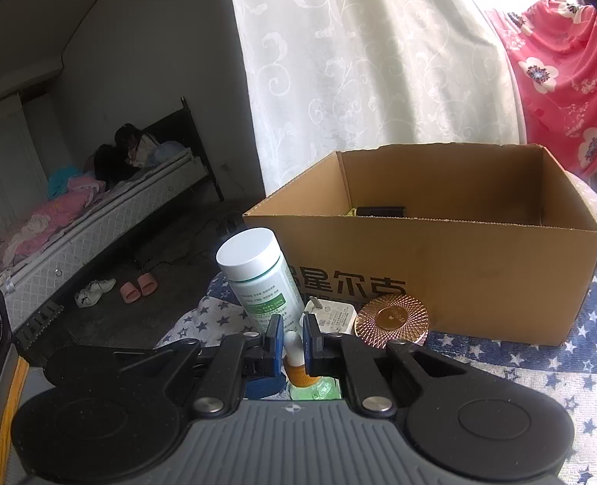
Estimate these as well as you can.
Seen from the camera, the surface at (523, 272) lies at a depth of 15.1 centimetres.
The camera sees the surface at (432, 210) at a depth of 38.0 centimetres.
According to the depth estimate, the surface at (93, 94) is 236.9 centimetres from the camera.
